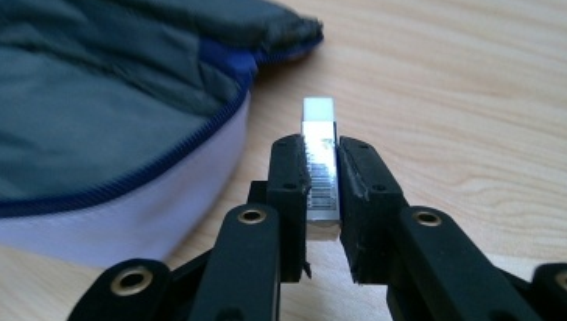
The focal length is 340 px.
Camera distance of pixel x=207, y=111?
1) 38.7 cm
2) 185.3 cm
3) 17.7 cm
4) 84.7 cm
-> 3)
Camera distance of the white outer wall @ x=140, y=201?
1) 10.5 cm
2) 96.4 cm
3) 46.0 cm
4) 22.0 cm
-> 1)
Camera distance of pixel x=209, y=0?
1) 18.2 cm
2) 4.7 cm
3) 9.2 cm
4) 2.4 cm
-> 1)
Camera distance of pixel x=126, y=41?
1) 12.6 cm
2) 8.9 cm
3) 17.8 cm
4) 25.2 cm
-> 3)
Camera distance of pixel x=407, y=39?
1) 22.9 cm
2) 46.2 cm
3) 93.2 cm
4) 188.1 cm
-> 1)
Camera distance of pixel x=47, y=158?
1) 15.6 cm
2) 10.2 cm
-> 1)
